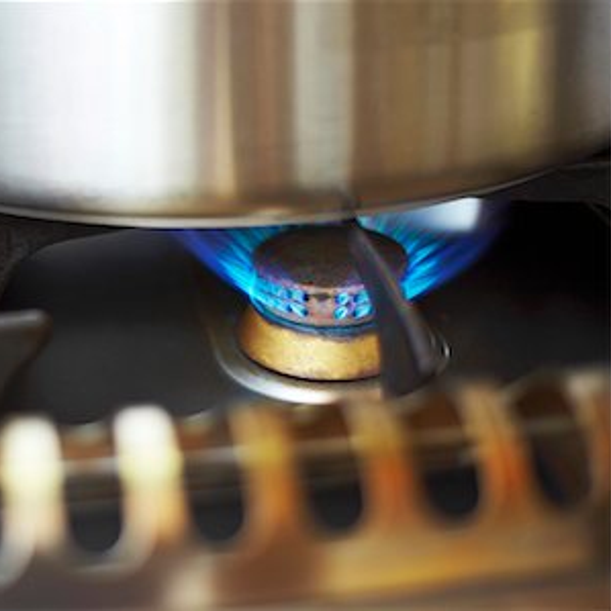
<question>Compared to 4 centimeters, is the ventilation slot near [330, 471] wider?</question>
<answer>No</answer>
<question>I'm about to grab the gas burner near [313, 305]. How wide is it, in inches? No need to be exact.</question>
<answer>Roughly 2 inches</answer>
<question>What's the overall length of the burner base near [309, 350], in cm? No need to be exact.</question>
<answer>Roughly 5 centimeters</answer>
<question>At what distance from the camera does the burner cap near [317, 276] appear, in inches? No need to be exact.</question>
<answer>Roughly 29 inches</answer>
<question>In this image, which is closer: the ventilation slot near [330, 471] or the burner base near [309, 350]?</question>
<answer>The ventilation slot</answer>
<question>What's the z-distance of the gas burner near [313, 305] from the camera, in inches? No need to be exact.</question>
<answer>Roughly 29 inches</answer>
